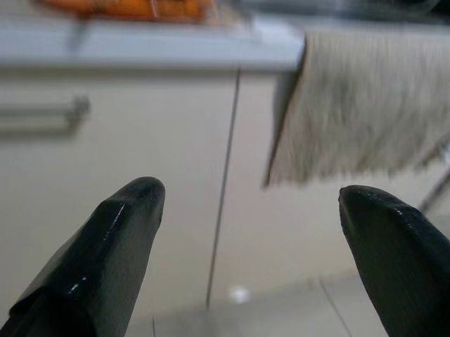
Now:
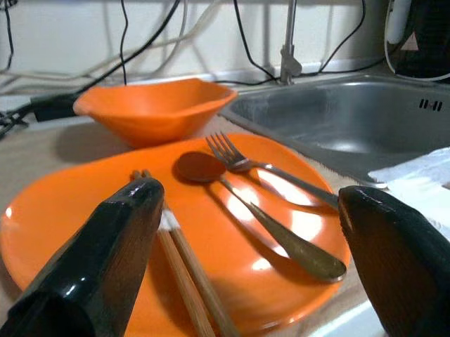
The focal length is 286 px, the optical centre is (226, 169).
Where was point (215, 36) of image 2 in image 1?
out of view
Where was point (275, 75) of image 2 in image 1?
out of view
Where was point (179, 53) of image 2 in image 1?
out of view
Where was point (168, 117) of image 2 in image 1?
out of view
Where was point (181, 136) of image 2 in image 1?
out of view
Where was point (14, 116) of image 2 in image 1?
out of view
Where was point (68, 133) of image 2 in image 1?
out of view
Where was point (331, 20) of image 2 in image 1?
out of view
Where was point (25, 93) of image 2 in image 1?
out of view
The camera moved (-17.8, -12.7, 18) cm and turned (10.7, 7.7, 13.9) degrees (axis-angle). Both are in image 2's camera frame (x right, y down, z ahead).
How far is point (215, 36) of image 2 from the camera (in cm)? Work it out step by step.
Same point in image 1: out of view, so can't triangulate
Estimated depth ≈ 61.4 cm
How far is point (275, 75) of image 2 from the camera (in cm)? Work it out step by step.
Same point in image 1: out of view, so can't triangulate
Estimated depth ≈ 69.3 cm
